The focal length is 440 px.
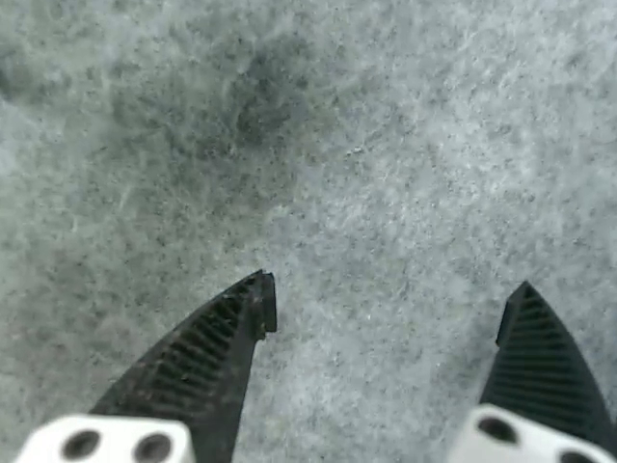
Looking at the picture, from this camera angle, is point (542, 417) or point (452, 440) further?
point (452, 440)

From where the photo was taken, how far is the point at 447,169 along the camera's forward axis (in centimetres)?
13.7

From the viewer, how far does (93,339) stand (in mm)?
145

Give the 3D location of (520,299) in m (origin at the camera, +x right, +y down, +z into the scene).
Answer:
(0.056, 0.019, 0.114)

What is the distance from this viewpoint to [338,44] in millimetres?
128

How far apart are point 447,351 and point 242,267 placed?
0.075 meters

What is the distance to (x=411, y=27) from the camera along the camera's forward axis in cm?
12.8

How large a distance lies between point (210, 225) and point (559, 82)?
115 mm

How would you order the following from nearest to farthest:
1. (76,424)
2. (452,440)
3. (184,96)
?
(76,424), (184,96), (452,440)

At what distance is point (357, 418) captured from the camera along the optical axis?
0.154 m

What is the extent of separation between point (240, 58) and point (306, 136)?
29 mm

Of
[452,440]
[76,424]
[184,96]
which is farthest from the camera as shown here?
[452,440]

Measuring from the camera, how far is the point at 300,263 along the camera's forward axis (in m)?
0.142

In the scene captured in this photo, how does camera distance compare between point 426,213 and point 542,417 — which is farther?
point 426,213

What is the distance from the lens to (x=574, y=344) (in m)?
0.097

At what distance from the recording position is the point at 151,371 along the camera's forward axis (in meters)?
0.091

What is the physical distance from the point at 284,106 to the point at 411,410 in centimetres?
11.2

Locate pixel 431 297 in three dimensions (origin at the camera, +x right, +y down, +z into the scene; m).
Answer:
(0.043, 0.024, 0.145)

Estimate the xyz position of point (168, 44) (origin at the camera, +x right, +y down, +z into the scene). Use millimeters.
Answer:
(-39, -52, 127)

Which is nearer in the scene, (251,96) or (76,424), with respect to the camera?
(76,424)

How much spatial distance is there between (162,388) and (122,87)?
0.288 ft

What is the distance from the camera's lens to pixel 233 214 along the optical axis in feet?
0.452

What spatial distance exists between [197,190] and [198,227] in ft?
0.038
